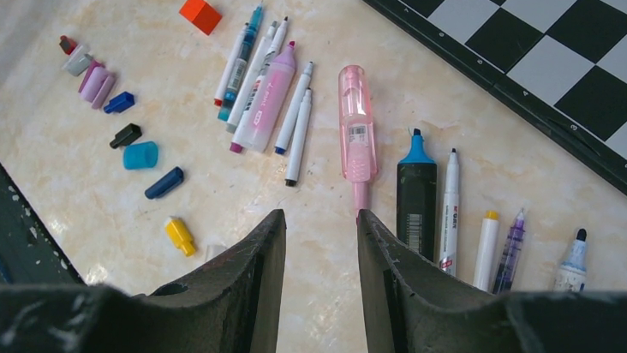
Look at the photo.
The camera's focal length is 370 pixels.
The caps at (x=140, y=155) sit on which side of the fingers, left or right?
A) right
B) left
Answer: B
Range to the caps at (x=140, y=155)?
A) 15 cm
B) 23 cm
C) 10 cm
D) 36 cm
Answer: D
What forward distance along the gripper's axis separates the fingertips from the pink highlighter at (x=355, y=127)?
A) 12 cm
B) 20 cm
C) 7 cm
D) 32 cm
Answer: A
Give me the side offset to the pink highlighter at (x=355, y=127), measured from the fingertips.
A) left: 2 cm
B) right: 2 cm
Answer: B
